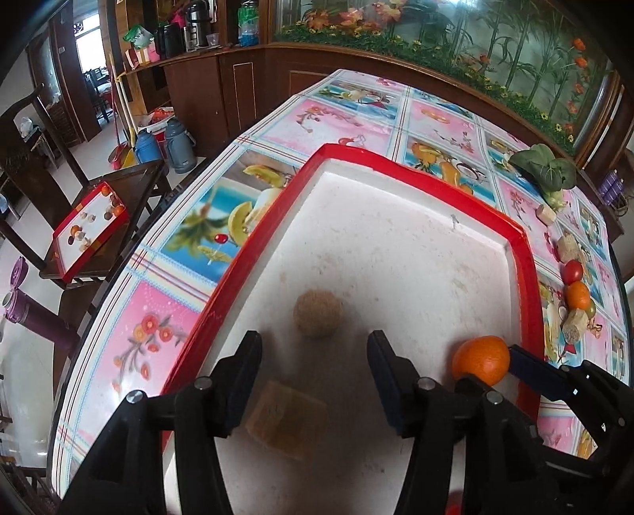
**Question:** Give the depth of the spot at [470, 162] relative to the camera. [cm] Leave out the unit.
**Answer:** 25.0

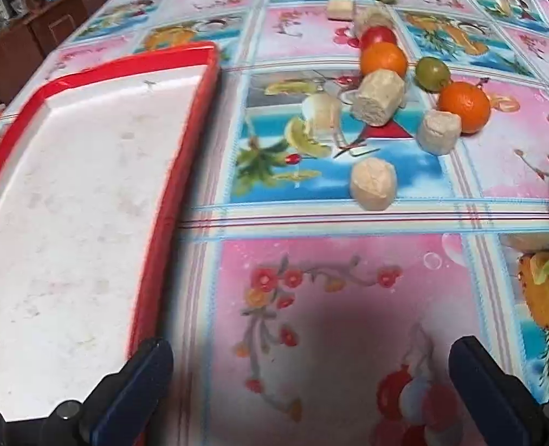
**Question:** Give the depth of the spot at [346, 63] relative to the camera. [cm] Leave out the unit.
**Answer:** 23.7

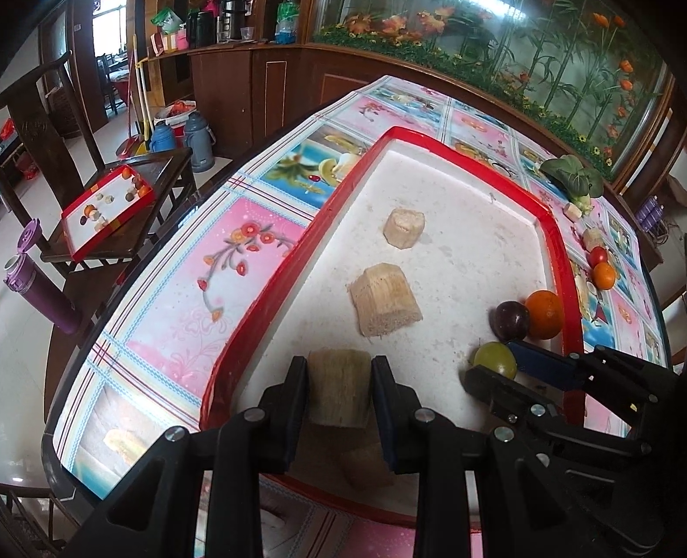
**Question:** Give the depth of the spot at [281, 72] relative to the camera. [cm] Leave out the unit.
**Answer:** 99.7

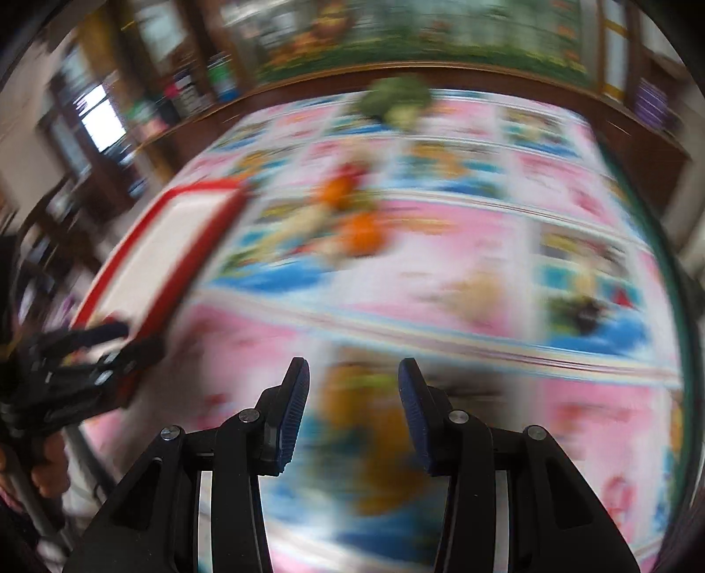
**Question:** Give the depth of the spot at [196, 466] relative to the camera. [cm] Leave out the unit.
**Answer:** 6.1

